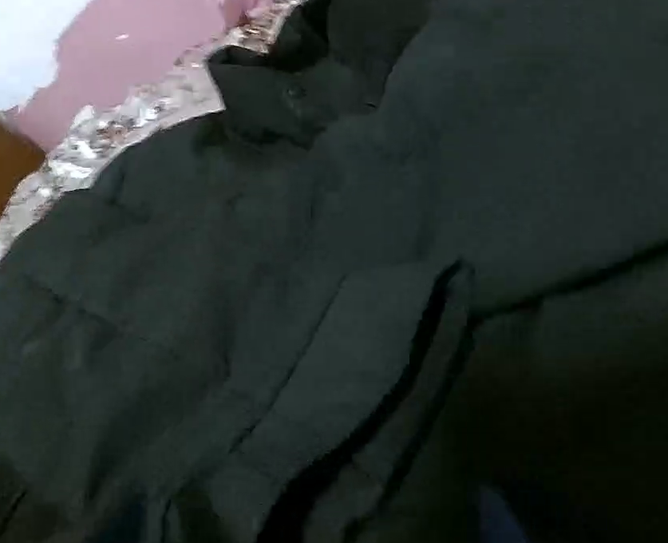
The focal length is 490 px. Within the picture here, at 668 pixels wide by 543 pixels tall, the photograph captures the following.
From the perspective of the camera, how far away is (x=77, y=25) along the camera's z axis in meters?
1.116

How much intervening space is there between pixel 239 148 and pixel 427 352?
0.286 meters

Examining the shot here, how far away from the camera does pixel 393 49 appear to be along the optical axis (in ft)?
1.006

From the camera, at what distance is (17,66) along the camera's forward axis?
1192 mm

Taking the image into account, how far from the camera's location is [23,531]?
18.1 cm

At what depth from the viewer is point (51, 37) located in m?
1.133

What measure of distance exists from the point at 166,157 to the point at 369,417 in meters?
0.325

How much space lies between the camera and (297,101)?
1.150 feet

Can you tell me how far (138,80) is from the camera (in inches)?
48.86

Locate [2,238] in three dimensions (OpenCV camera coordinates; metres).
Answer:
(-0.846, -0.120, 1.059)

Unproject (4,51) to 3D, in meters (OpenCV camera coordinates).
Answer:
(-0.977, -0.729, 1.148)

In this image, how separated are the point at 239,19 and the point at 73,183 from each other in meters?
0.541

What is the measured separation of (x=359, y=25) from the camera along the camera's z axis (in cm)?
30.7

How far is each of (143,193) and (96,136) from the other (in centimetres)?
82.5

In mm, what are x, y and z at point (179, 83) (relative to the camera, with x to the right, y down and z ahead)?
(-288, -372, 866)

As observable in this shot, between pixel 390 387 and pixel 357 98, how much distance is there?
0.247m

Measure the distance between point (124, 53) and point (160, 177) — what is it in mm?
1066

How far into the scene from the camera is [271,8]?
732 millimetres
